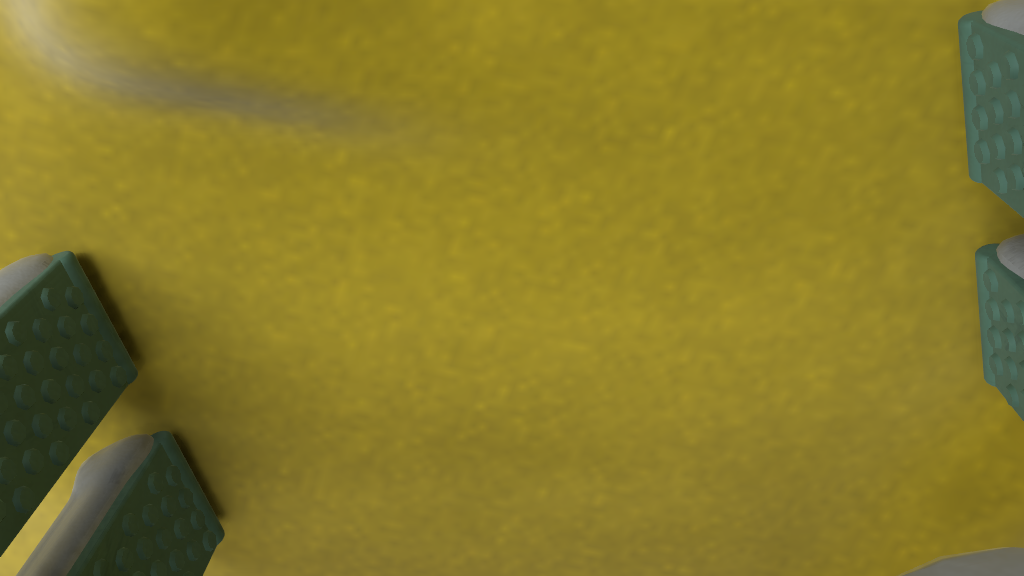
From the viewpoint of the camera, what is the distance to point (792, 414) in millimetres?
136

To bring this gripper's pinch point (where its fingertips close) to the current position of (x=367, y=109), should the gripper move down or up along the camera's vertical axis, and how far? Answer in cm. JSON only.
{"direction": "up", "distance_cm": 2.4}

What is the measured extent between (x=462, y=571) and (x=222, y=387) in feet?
0.16

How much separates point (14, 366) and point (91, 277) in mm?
23

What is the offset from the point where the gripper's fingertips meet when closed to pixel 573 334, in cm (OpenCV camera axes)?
(0.5, 0.3, 0.2)

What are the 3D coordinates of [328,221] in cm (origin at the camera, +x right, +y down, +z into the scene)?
(-2.4, -0.9, 12.5)

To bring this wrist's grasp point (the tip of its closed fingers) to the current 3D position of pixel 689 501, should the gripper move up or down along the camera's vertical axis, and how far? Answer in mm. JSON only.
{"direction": "down", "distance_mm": 29}

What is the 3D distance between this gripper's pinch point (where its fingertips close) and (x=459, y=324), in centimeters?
1.1

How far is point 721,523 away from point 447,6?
0.09 meters

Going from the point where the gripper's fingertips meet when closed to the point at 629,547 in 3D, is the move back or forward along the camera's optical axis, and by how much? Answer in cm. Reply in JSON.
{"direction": "forward", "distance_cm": 2.0}

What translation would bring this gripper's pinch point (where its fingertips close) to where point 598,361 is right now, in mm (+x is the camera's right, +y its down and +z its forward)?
(9, 7, 4)

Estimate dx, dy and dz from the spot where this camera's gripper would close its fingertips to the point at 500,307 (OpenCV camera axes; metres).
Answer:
(-0.005, -0.001, 0.001)

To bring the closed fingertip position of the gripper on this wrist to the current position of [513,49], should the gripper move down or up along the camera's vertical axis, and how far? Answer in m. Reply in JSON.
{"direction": "up", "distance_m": 0.031}

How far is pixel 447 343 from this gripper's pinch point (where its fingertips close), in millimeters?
13

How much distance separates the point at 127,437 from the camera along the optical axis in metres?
0.14

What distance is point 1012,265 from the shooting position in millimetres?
115

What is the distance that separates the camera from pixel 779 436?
5.43 inches

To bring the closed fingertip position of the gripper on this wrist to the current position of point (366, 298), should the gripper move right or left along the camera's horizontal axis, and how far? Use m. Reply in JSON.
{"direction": "left", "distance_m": 0.023}

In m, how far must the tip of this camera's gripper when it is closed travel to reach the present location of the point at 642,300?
0.01

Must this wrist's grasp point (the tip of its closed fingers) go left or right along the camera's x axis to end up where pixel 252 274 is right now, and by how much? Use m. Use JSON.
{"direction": "left", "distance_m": 0.038}
